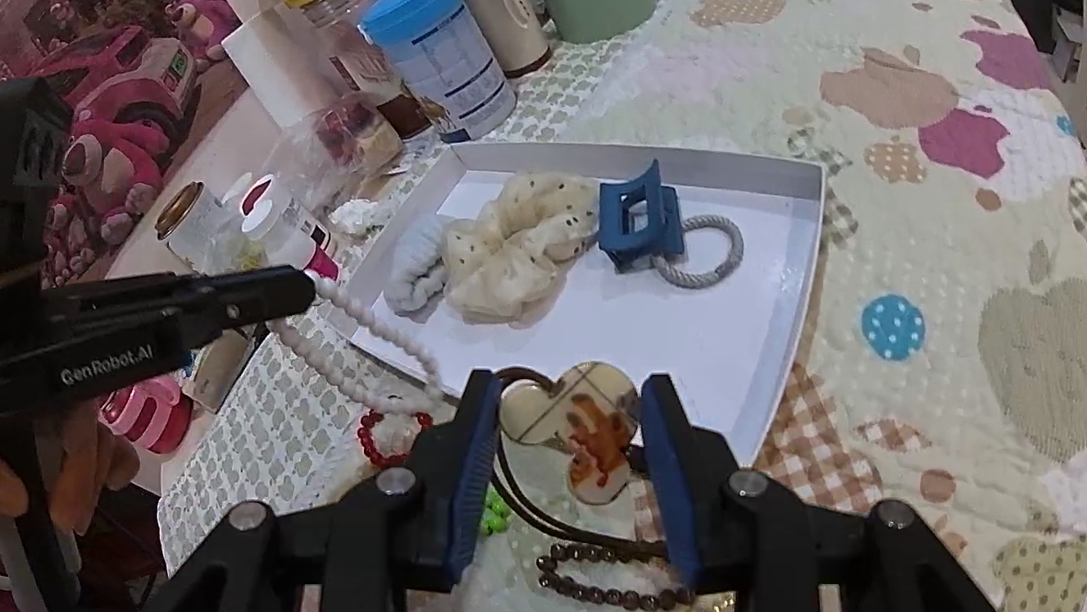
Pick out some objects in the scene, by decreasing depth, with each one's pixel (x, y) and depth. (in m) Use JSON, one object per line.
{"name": "blue hair claw clip", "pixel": [640, 219], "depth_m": 0.346}
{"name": "cream fabric scrunchie", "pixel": [500, 262], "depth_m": 0.340}
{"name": "grey hair tie", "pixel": [675, 276], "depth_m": 0.305}
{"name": "white shallow box", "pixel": [728, 349], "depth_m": 0.271}
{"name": "dark brown bead bracelet", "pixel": [668, 599], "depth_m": 0.195}

